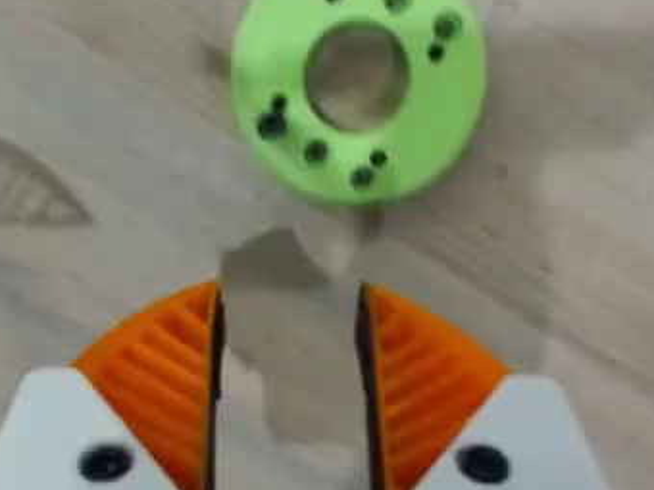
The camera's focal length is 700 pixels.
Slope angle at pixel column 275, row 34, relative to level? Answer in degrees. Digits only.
1
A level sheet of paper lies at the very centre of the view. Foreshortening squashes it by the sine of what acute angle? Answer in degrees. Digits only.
78
